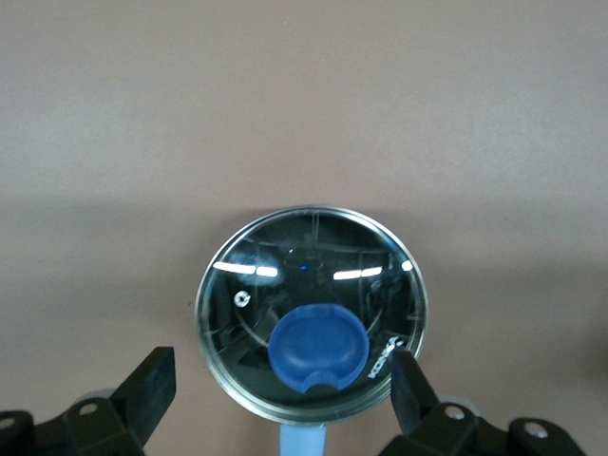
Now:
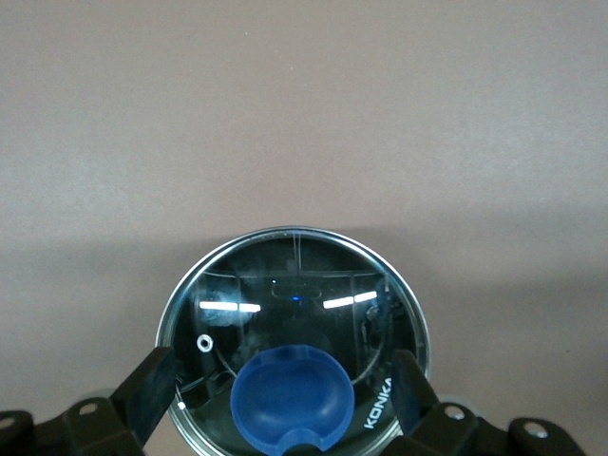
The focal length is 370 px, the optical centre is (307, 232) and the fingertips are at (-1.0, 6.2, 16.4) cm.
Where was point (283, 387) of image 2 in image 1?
[310, 337]
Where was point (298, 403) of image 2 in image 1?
[322, 350]
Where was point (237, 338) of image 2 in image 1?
[270, 297]
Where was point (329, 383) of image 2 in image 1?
[349, 335]
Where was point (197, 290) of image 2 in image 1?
[235, 254]
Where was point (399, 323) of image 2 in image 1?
[400, 295]
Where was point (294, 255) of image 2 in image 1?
[311, 229]
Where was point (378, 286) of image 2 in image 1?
[383, 263]
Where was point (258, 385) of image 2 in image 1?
[290, 335]
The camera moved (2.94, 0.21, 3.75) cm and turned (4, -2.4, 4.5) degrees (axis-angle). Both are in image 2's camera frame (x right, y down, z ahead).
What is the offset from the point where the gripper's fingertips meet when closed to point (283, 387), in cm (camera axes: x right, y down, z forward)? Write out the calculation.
Same point in image 1: (310, 337)
Lens distortion: small
With the camera's turn undone = (310, 337) rotated by (-4, 2.4, -4.5) degrees = (335, 365)
Disparity in x = 335 - 283 = 52 px
Pixels from centre = 335 - 307 = 28 px
Depth = (focal length × move right - pixels from centre × move ahead) / disparity = (370 × 2.94 - 28 × 3.75) / 52 = (1087.8 - 105) / 52 = 982.8 / 52 = 18.9 cm
Right of the camera = (x - centre x) × depth / focal length = (283 - 307) × 18.9 / 370 = -1.2 cm
Down from the camera = (y - centre y) × depth / focal length = (387 - 232) × 18.9 / 370 = 7.9 cm
From the fingertips = (right, down, depth) - fingertips = (-1.2, 7.9, 18.9) - (-1.0, 6.2, 16.4) = (-0.2, 1.7, 2.5) cm
Between the fingers? no
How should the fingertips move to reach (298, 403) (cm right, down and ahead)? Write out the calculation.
Same point in image 1: (322, 350)
Lens distortion: small
With the camera's turn undone = (322, 350) rotated by (-4, 2.4, -4.5) degrees = (349, 377)
Disparity in x = 349 - 298 = 51 px
Pixels from centre = 349 - 307 = 42 px
Depth = (focal length × move right - pixels from centre × move ahead) / disparity = (370 × 2.94 - 42 × 3.75) / 51 = (1087.8 - 157.5) / 51 = 930.3 / 51 = 18.2 cm
Right of the camera = (x - centre x) × depth / focal length = (298 - 307) × 18.2 / 370 = -0.4 cm
Down from the camera = (y - centre y) × depth / focal length = (403 - 232) × 18.2 / 370 = 8.4 cm
From the fingertips = (right, down, depth) - fingertips = (-0.4, 8.4, 18.2) - (-1.0, 6.2, 16.4) = (0.6, 2.2, 1.8) cm
Between the fingers? no
